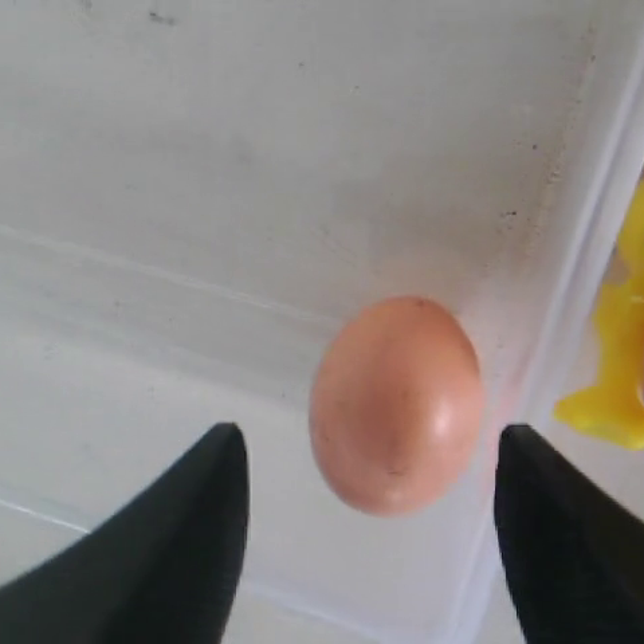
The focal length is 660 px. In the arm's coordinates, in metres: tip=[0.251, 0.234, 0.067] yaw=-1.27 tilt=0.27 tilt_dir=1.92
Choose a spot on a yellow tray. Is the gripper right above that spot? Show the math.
Yellow tray: at (623, 336)
Going straight down, the gripper lands at: (407, 403)
Offset right in the image ≈ 0.043 m
Offset up in the image ≈ 0.017 m
Image right, in the arm's axes = (cos(yaw), sin(yaw)) = (cos(-1.27), sin(-1.27)) = (0.296, -0.955)
Image up, in the arm's axes = (-sin(yaw), cos(yaw)) = (0.955, 0.296)
Move = offset right · image right + offset up · image up = 0.043 · (0.296, -0.955) + 0.017 · (0.955, 0.296) = (0.029, -0.036) m
Target = tip + move = (0.251, 0.234) + (0.029, -0.036) = (0.280, 0.198) m
Length of the move = √(0.029² + (-0.036)²) = 0.046 m
Lined up (within 0.02 m)? 0.046 ≥ 0.02, so no
